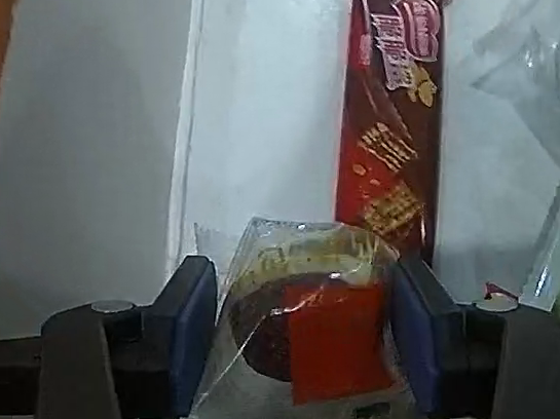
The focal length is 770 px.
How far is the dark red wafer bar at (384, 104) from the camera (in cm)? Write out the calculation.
Real size ~ 2.7 cm
Edge pixels: (343, 101), (441, 110)
Size in the image = sqrt((441 - 343)**2 + (110 - 101)**2) = 98 px
Distance = focal length * real size / size in the image = 770 * 2.7 / 98 = 21.2 cm
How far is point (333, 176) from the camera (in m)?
0.229
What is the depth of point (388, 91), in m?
0.211
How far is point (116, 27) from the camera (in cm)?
18.9
